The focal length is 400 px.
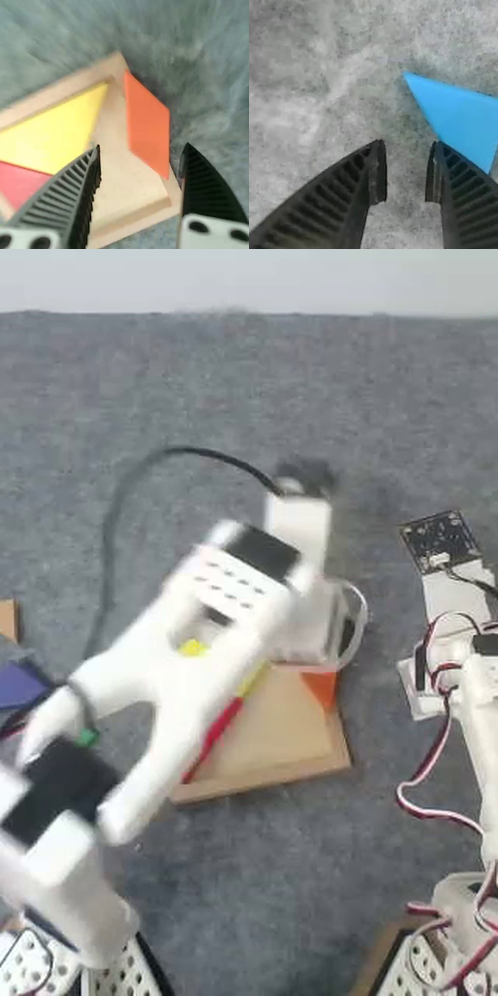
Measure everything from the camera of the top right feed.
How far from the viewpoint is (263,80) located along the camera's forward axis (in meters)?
0.125

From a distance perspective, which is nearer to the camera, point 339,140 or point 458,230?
point 458,230

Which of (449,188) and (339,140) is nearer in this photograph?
(449,188)

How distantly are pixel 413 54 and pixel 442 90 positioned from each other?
1.5cm

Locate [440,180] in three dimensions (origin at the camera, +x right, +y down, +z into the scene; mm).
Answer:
(19, 16, 114)

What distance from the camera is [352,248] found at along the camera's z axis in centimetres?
10.3

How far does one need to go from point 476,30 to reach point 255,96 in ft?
0.234

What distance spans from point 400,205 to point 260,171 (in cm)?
4.6

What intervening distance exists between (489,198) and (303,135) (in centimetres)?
6.1

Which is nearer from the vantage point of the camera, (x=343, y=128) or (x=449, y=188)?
(x=449, y=188)

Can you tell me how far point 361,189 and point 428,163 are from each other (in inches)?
1.23

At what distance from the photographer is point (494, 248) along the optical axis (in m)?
0.086

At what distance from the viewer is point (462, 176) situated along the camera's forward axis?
108mm

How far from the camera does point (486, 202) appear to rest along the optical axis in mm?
99

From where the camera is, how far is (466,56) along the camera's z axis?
122 mm

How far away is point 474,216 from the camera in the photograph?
95 mm

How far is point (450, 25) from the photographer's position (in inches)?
4.70

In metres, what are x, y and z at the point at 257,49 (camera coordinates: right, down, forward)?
(-0.035, -0.023, 0.123)

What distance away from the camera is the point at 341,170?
0.365ft

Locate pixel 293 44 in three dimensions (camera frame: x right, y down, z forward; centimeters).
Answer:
(-2.4, -2.4, 12.2)

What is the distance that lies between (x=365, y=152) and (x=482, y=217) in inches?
1.61
